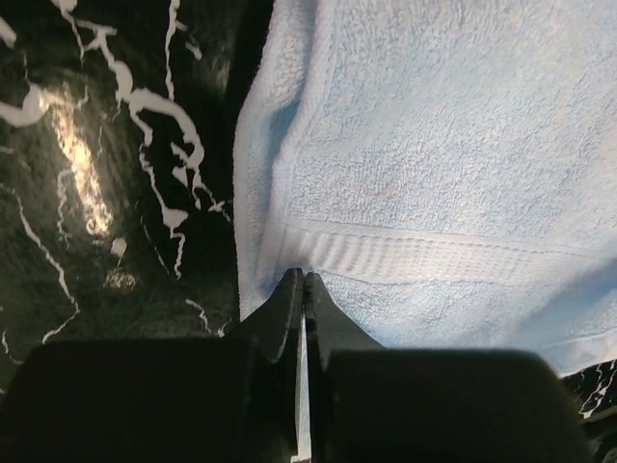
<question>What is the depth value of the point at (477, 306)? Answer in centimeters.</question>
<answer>20.5 centimeters</answer>
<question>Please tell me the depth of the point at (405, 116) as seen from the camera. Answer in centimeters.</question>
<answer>13.8 centimeters</answer>
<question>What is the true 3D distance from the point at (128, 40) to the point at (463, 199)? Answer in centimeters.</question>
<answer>13.9 centimeters</answer>
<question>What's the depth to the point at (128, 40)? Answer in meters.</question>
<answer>0.102 meters</answer>
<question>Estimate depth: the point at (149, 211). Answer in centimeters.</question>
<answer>12.5 centimeters</answer>
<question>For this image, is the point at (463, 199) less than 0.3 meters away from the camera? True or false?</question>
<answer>true</answer>
